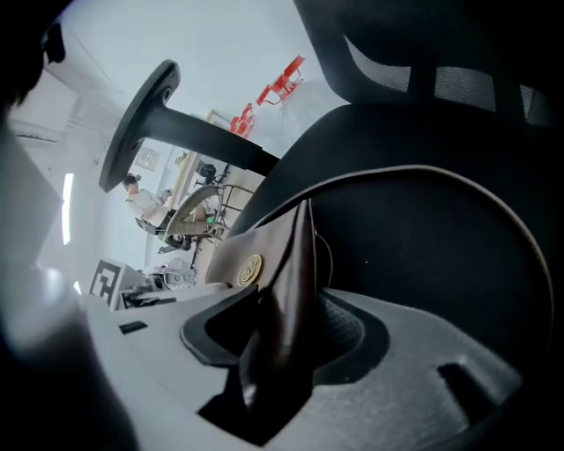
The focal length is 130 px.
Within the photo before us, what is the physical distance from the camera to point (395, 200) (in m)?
0.10

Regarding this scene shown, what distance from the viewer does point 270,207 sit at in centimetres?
20.3

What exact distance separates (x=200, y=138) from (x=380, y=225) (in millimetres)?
282

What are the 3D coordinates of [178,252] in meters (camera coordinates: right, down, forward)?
(-3.030, 0.887, 3.179)

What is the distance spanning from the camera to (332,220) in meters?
0.14

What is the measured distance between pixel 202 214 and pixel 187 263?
369.1cm

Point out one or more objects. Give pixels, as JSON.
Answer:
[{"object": "bag", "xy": [289, 264]}]

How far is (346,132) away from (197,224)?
99.1 cm

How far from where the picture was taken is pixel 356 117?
0.17 m

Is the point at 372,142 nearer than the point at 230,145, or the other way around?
the point at 372,142

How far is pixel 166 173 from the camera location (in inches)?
96.10

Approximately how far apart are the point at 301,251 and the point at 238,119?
0.91m

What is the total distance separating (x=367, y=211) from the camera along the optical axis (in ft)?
0.38

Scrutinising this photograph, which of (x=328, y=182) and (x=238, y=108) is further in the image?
(x=238, y=108)

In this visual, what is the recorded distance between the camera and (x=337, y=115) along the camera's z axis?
0.20m

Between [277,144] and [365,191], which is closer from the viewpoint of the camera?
[365,191]

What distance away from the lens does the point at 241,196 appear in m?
1.68

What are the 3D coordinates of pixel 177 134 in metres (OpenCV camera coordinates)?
(-0.177, -0.144, 0.162)
